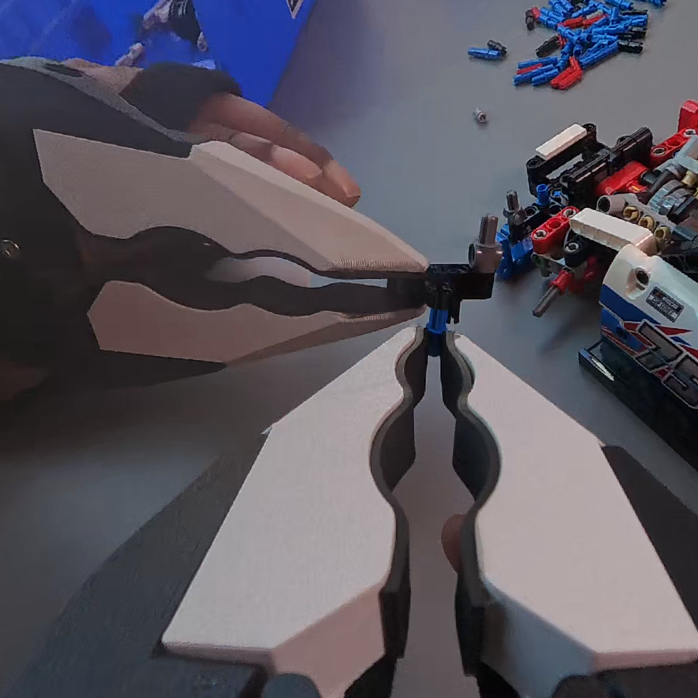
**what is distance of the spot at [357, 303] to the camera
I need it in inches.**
~6.3 in.

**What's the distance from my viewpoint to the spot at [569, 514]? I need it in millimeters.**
~75 mm.

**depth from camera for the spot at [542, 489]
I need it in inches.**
~3.2 in.

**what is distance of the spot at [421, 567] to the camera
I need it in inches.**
~7.6 in.

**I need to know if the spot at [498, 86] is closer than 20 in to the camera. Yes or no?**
Yes.

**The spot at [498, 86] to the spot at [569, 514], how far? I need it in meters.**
~0.329 m.

